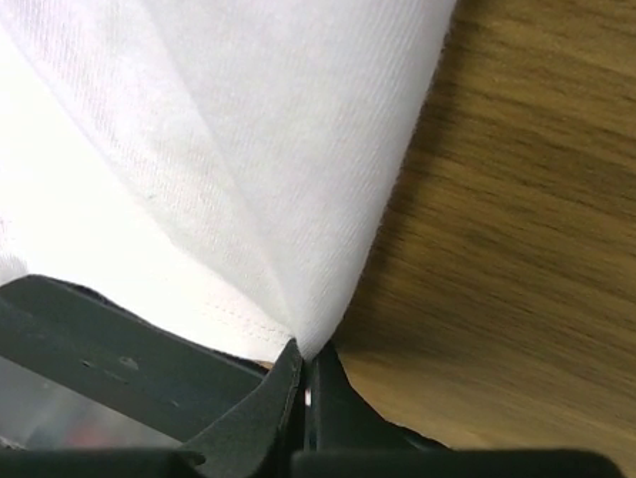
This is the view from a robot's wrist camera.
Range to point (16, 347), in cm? It's 28 cm away.
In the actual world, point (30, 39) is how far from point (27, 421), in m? They're about 0.44 m apart.
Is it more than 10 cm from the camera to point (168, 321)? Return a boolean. true
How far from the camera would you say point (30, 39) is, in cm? About 9 cm from the camera.
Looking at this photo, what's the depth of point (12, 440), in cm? Roughly 60 cm from the viewpoint.
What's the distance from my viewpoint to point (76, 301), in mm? Estimated at 201 mm.
